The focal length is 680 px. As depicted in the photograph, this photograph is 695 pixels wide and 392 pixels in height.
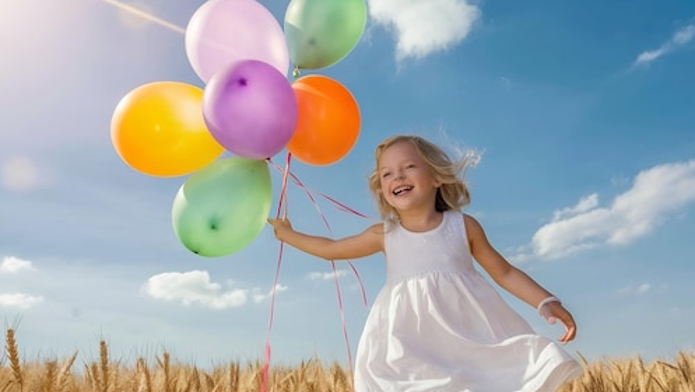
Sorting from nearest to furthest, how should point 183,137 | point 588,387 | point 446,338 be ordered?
point 446,338 < point 183,137 < point 588,387

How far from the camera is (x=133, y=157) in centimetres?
294

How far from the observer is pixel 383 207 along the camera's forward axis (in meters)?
2.88

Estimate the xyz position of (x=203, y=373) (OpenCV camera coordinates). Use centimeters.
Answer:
(-76, 93, 358)

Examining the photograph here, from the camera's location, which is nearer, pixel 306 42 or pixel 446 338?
pixel 446 338

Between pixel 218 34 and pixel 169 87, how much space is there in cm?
34

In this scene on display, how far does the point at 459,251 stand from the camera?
106 inches

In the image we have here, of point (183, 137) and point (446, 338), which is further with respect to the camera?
point (183, 137)

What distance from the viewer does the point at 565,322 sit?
8.04 ft

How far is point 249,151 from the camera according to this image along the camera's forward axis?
277cm

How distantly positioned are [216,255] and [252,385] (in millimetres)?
742

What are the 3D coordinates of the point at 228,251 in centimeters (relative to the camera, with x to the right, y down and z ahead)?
(-51, 24, 293)

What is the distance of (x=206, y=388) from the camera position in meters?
3.41

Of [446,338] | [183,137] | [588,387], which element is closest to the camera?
[446,338]

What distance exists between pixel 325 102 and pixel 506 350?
1.31m

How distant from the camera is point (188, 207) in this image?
2.85 m

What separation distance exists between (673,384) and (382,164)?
2221 mm

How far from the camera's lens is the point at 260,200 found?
2.94 metres

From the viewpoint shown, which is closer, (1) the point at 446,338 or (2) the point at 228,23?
(1) the point at 446,338

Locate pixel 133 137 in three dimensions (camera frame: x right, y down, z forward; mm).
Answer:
(-906, -246, 2898)

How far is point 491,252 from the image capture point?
273 cm

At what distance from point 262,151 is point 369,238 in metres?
0.57

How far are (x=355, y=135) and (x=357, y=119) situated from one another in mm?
70
